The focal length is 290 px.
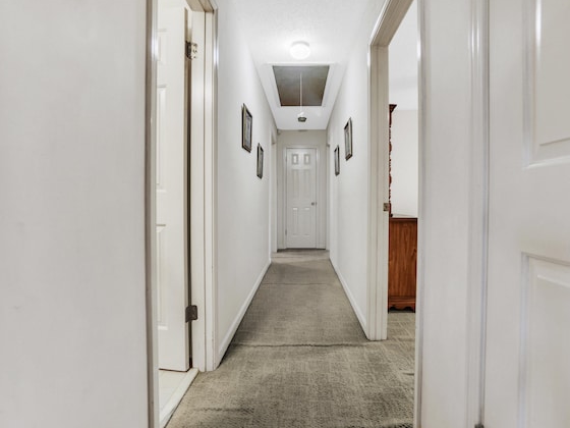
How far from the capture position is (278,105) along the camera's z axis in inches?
171

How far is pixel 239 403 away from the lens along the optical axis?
135 centimetres

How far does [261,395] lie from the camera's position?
1392mm

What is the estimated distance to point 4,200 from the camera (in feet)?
1.71

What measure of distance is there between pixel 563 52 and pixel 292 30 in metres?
2.31

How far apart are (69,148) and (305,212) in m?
5.35

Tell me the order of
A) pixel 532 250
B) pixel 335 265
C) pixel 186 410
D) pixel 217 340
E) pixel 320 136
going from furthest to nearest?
1. pixel 320 136
2. pixel 335 265
3. pixel 217 340
4. pixel 186 410
5. pixel 532 250

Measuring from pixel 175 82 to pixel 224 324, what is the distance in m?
1.44

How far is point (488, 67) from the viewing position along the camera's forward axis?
0.71m

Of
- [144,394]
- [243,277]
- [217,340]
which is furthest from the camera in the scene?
[243,277]

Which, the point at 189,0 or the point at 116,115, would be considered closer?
the point at 116,115

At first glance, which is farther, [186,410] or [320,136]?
[320,136]

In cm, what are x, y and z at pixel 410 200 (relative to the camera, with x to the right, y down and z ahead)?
(191, -21, 426)

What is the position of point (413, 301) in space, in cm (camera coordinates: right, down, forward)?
(113, 76, 246)

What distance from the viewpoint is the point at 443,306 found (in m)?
0.93

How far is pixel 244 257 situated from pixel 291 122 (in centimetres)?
346

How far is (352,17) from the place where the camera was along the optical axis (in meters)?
2.19

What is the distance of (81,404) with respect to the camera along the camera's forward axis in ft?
2.29

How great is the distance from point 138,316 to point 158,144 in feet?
3.24

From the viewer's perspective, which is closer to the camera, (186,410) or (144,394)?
(144,394)

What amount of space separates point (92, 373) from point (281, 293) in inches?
92.3

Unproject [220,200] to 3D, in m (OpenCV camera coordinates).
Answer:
(-0.38, -0.08, 1.76)

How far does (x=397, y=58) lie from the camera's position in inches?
112
